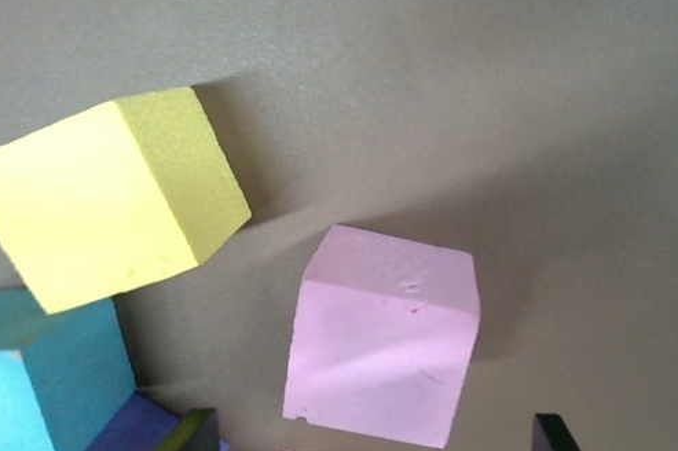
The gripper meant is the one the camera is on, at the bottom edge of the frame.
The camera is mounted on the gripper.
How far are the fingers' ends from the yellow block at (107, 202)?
The gap is 0.117 meters.
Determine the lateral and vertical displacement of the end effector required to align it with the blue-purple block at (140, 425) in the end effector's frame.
Go 0.121 meters left and 0.037 meters down.
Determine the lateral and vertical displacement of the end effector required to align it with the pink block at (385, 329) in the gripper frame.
The gripper should go 0.002 meters right and 0.028 meters up.
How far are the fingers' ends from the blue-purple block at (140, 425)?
The gap is 0.156 meters.
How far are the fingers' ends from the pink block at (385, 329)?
The gap is 0.039 meters.
